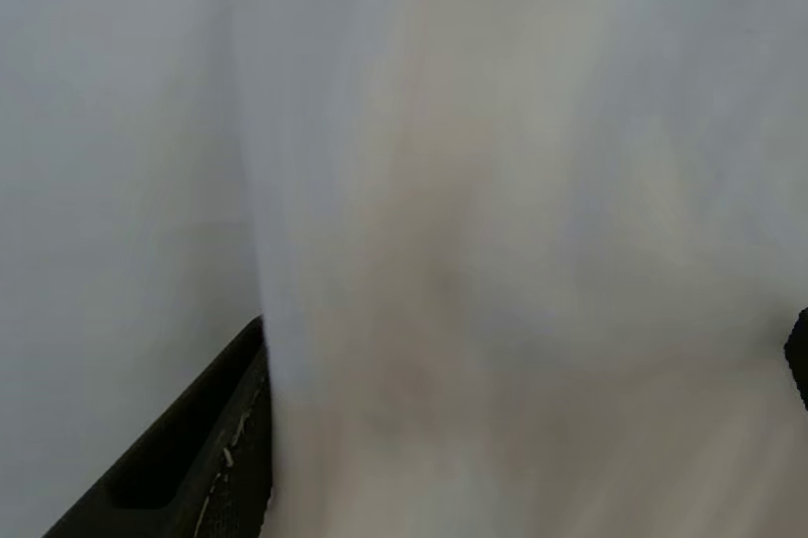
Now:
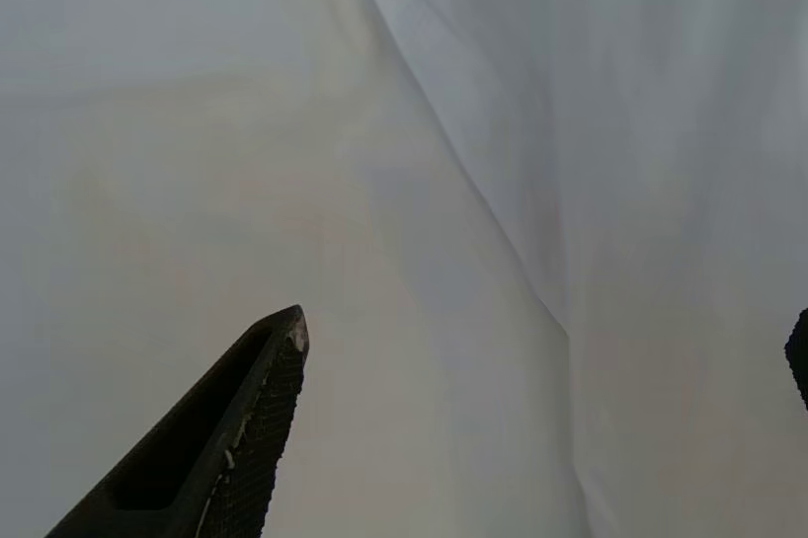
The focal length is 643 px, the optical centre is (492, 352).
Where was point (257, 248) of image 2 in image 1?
out of view
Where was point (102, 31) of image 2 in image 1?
out of view
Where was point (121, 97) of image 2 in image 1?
out of view
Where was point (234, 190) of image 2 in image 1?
out of view
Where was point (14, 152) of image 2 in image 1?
out of view
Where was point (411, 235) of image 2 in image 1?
out of view
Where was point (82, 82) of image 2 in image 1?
out of view
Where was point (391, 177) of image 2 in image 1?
out of view
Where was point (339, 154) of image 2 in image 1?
out of view
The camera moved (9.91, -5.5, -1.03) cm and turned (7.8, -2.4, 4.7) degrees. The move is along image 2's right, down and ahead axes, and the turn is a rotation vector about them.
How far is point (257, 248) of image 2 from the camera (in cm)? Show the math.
Same point in image 1: out of view, so can't triangulate
Estimated depth ≈ 20.3 cm
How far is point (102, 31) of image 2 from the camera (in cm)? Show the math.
Same point in image 1: out of view, so can't triangulate
Estimated depth ≈ 19.5 cm
